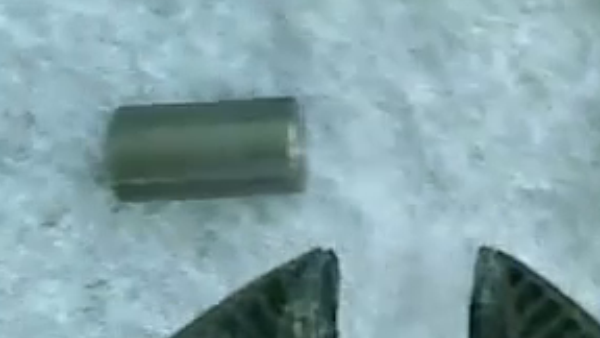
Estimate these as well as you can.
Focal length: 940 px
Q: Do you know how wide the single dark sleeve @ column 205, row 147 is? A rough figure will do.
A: about 2 cm
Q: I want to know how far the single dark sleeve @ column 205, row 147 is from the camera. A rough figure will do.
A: about 17 cm
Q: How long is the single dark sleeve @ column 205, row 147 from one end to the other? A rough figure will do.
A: about 4 cm
